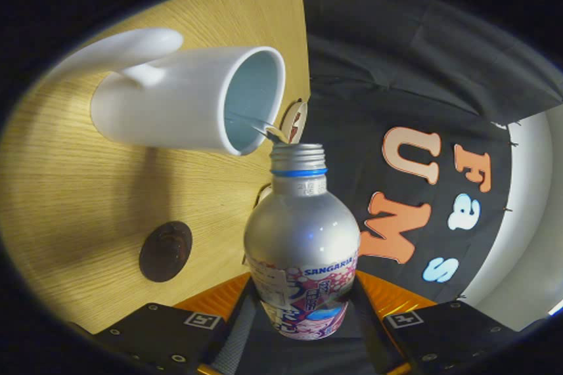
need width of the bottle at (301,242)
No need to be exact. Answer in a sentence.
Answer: The span of the bottle at (301,242) from edge to edge is 6 centimetres.
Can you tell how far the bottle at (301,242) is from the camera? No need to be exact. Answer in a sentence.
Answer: The estimated depth of the bottle at (301,242) from the camera is 10 centimetres.
